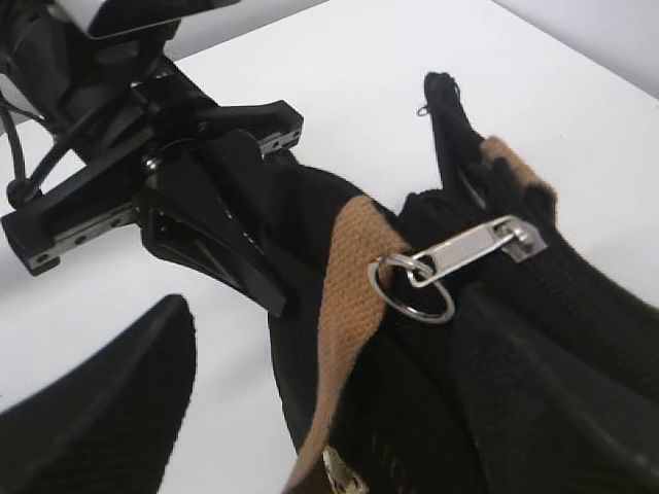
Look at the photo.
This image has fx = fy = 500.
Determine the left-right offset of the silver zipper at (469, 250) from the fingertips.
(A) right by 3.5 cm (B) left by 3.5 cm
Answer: A
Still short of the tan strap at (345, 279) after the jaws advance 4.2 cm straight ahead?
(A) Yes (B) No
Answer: B
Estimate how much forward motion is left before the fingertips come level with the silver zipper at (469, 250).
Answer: 0.9 cm.
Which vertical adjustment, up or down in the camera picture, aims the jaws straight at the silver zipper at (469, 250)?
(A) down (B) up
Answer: B
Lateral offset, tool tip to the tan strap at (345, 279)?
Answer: Right by 0.6 cm.
